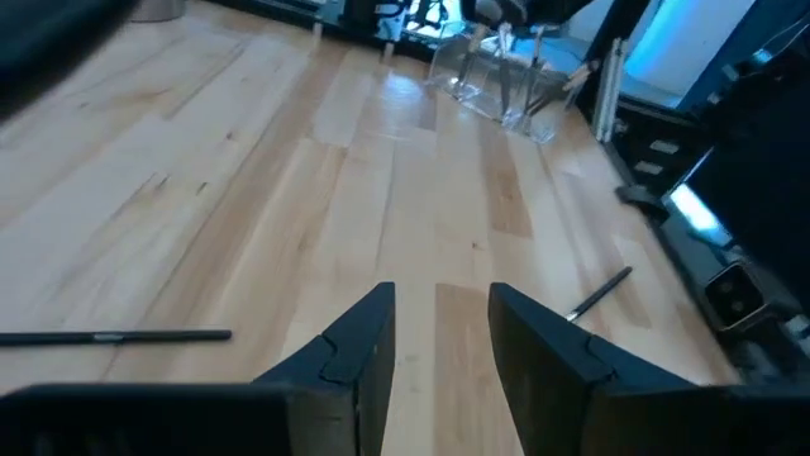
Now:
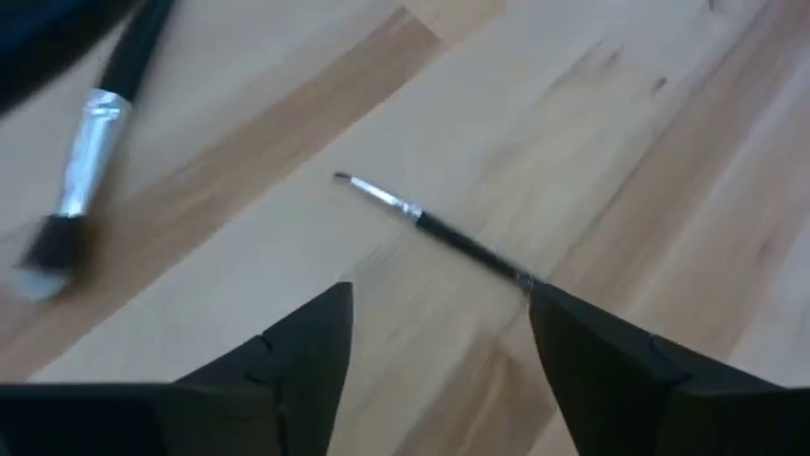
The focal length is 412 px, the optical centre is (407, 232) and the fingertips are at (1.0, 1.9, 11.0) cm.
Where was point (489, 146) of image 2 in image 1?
[62, 268]
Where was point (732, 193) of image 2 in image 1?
[270, 224]
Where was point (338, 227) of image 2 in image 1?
out of view
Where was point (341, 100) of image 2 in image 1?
out of view
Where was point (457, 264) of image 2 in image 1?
[43, 355]
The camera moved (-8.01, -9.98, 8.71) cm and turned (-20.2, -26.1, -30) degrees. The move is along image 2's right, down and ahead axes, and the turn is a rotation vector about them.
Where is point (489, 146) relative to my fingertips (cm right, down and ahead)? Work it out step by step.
Match in image 1: (62, 268)
Lens distortion: small
Corrected for the turn = (62, 268) rotated by (20.2, 26.1, 30) degrees = (342, 20)
Parallax in x = 342 - 489 = -147 px
Pixels from centre = 342 - 407 = -65 px
Depth = (focal length · move right - pixels from centre · move ahead) / parallax = (412 · (-8.01) - (-65) · 8.71) / (-147) = (-3300.12 - (-566.15)) / (-147) = -2733.97 / (-147) = 18.6 cm
Right of the camera = (x - centre x) · depth / focal length = (489 - 407) · 18.6 / 412 = 3.7 cm
Down from the camera = (y - centre y) · depth / focal length = (146 - 232) · 18.6 / 412 = -3.9 cm
Offset = (right, down, depth) - fingertips = (3.7, -3.9, 18.6) - (1.0, 1.9, 11.0) = (2.7, -5.8, 7.6) cm
Between the fingers? no
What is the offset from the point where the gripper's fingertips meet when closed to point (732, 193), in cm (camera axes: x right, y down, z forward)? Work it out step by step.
Match in image 1: (270, 224)
Lens distortion: small
Corrected for the turn = (270, 224) rotated by (20.2, 26.1, 30) degrees = (516, 56)
Parallax in x = 516 - 732 = -216 px
Pixels from centre = 516 - 407 = 109 px
Depth = (focal length · move right - pixels from centre · move ahead) / parallax = (412 · (-8.01) - 109 · 8.71) / (-216) = (-3300.12 - 949.39) / (-216) = -4249.51 / (-216) = 19.7 cm
Right of the camera ≈ 15.8 cm
Down from the camera ≈ -1.9 cm
Offset = (right, down, depth) - fingertips = (15.8, -1.9, 19.7) - (1.0, 1.9, 11.0) = (14.8, -3.8, 8.7) cm
Between the fingers? no
